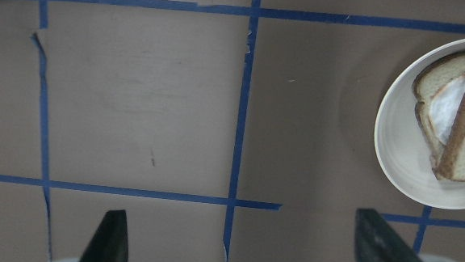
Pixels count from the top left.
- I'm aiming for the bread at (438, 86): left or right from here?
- right
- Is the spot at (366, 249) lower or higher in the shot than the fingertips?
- lower
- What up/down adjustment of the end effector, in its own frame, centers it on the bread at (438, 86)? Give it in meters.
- up by 0.032 m
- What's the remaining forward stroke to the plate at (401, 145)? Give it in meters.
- 0.250 m
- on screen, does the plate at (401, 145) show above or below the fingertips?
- above
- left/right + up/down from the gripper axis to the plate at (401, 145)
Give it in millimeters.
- right by 201 mm, down by 37 mm
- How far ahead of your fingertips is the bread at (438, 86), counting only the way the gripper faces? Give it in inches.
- 8.6 in
